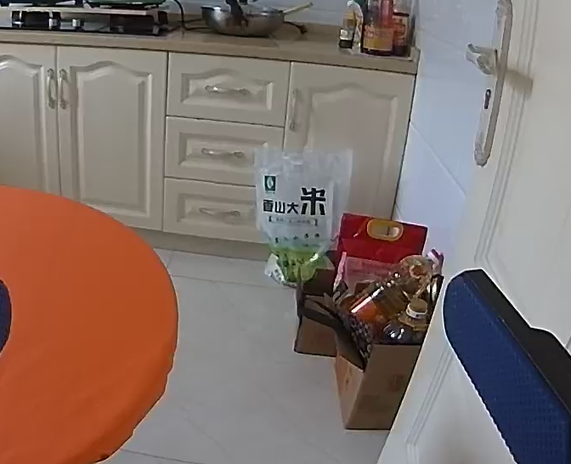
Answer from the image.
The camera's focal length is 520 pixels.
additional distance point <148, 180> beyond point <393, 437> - 0.86 metres
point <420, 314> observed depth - 1.23 metres
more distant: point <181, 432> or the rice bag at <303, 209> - The rice bag at <303, 209>
